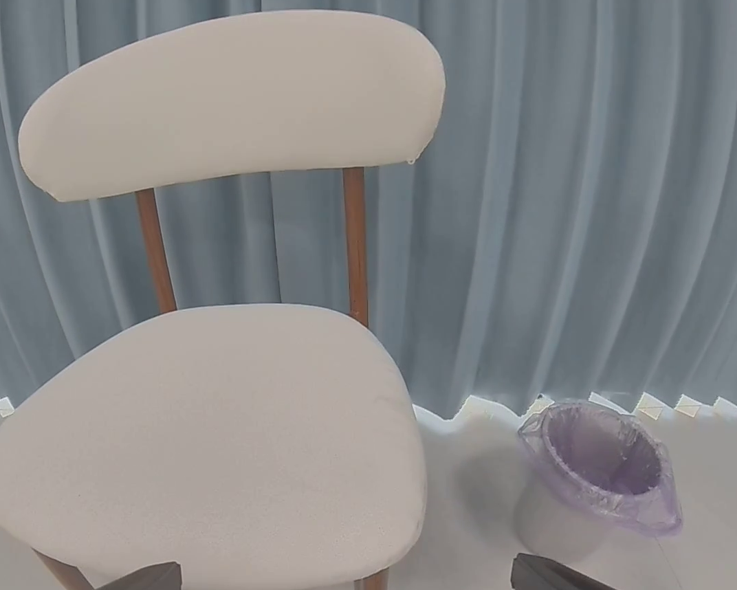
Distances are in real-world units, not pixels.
Operator: How much distance lies between the spot at pixel (x=492, y=330) and the spot at pixel (x=213, y=425), point to point?
Robot: roughly 73.0 centimetres
Operator: How much distance lies between the spot at pixel (x=266, y=330) and the spot at pixel (x=419, y=473), point to point?
Robot: roughly 25.2 centimetres
Operator: How much distance lies between the spot at pixel (x=571, y=143) and the spot at pixel (x=388, y=144), point to point?
Robot: roughly 47.4 centimetres
Operator: Distance from camera to the spot at pixel (x=213, y=425): does it exceed 10 centimetres?
Robot: Yes.
Operator: In this picture, how far from the camera is the spot at pixel (x=492, y=330)?
Robot: Close to 85.2 centimetres.
